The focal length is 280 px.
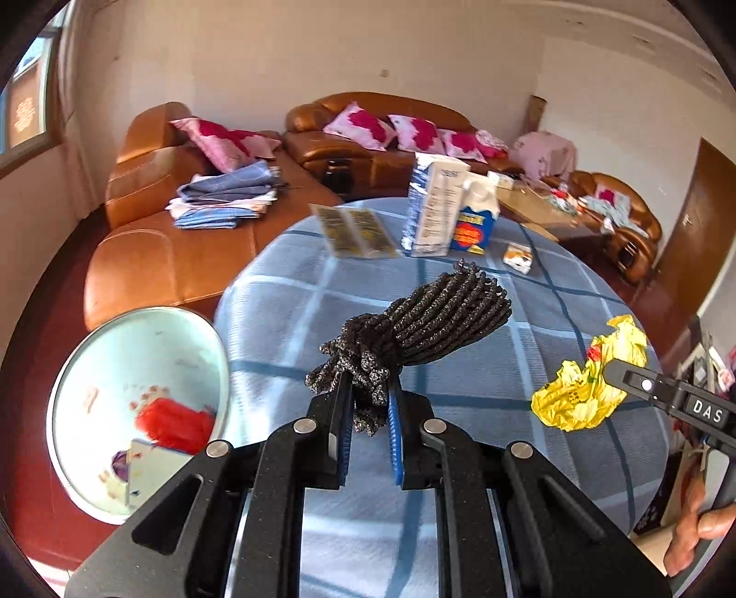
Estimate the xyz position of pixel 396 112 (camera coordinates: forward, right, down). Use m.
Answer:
(2.119, 0.251, -1.697)

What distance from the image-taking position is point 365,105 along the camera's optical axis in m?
2.011

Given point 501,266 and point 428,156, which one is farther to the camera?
point 501,266

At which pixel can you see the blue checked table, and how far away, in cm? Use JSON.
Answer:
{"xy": [284, 304], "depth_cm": 24.9}

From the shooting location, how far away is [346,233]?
354mm

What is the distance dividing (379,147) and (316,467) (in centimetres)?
216.5

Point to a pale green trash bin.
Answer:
(138, 405)

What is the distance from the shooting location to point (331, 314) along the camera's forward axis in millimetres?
251

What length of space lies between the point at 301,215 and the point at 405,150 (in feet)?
5.228

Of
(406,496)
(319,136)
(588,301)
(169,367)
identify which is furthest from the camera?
(319,136)

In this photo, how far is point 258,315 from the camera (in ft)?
0.769

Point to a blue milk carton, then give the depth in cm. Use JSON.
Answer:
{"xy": [475, 221], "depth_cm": 35.9}

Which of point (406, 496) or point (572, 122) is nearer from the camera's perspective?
point (406, 496)

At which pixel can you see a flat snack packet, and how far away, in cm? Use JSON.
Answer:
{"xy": [357, 230], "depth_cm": 36.8}

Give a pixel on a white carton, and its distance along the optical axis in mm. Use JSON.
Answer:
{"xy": [434, 207], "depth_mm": 316}

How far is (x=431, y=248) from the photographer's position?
13.93 inches

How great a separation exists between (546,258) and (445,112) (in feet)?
8.920

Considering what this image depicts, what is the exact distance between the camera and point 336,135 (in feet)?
5.890

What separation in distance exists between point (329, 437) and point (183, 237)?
882mm

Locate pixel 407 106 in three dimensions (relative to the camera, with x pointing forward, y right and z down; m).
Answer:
(2.166, 0.359, -1.814)

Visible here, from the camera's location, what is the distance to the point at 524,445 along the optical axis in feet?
0.207

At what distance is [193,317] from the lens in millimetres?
236

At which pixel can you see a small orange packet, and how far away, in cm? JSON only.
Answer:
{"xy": [518, 258], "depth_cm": 36.1}
